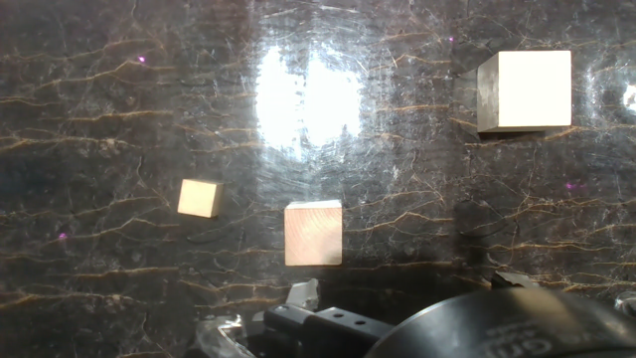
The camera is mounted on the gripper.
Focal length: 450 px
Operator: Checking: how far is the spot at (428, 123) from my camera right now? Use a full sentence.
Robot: In camera coordinates, the spot at (428, 123) has a depth of 42.3 cm.
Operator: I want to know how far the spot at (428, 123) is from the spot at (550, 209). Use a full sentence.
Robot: The real-world distance between the spot at (428, 123) and the spot at (550, 209) is approximately 13.9 cm.
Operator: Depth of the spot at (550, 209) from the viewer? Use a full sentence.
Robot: From the lens, the spot at (550, 209) is about 42.5 cm away.
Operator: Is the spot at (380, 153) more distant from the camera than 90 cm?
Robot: no
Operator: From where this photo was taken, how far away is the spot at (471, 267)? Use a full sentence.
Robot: The picture puts the spot at (471, 267) at a depth of 42.6 cm.
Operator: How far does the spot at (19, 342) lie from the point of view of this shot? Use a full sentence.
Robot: The spot at (19, 342) has a depth from the camera of 43.1 cm.
